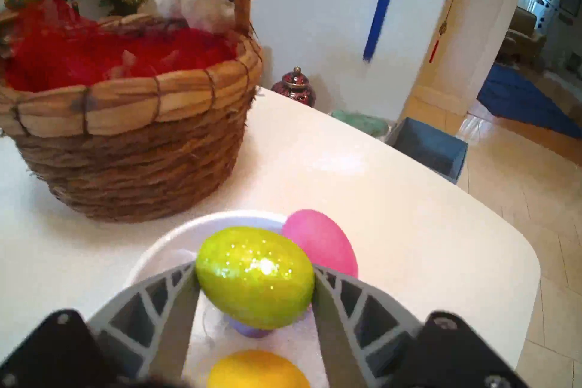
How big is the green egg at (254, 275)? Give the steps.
Physical span ≈ 4.5 cm
Edge pixels: (200, 248), (309, 303)
Span in the image = √((309 − 200)² + (303 − 248)²) = 122 px
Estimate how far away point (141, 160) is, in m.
0.196
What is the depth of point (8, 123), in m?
0.162
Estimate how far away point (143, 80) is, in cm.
16.8
